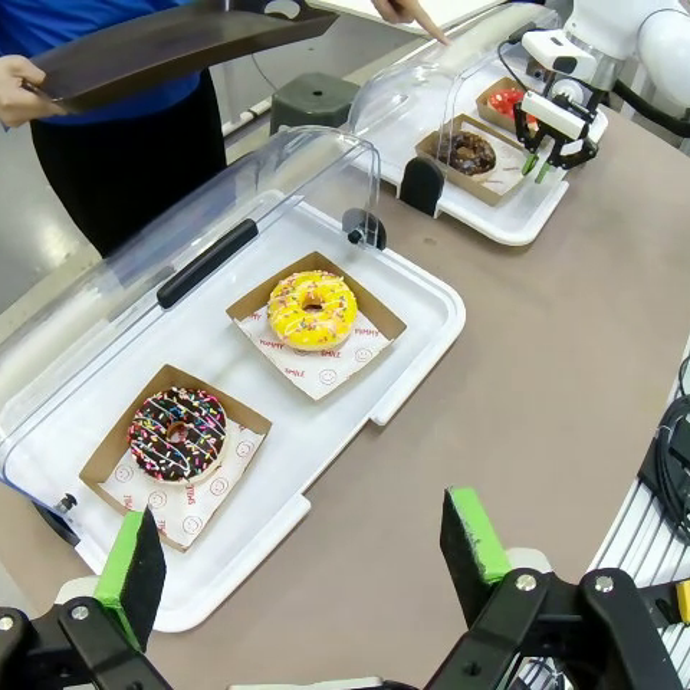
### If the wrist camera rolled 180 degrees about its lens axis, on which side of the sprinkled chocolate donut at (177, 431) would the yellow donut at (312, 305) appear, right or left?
Left.

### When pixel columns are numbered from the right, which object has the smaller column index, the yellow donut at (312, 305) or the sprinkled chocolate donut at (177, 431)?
The yellow donut.

